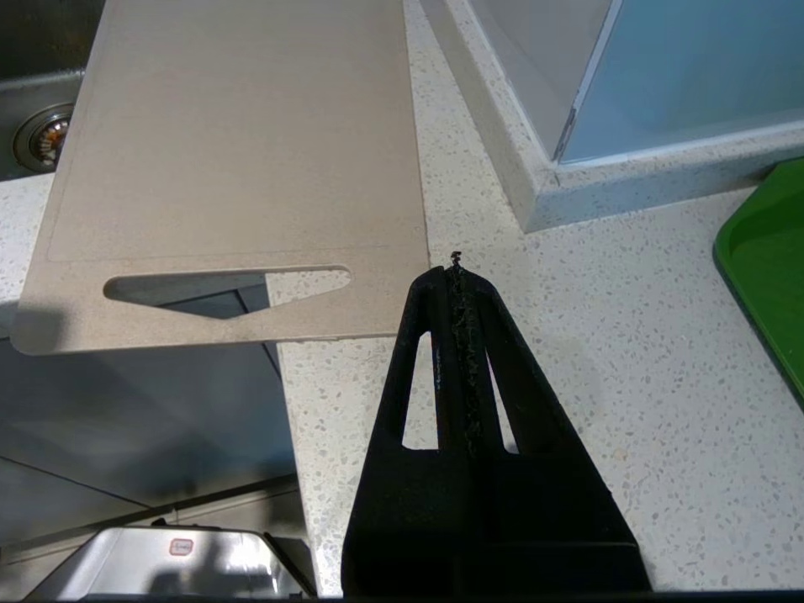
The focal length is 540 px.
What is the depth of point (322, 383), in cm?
31.6
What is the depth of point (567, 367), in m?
0.32
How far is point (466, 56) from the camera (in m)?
0.39
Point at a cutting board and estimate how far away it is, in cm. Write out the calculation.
Location: (239, 169)
Endpoints: (54, 178), (417, 159)
Apparent size = sqrt((417 - 54)**2 + (178 - 159)**2) = 363 px
True size ~ 25.5 cm
Depth = focal length * true size / apparent size = 540 * 25.5 / 363 = 37.9 cm
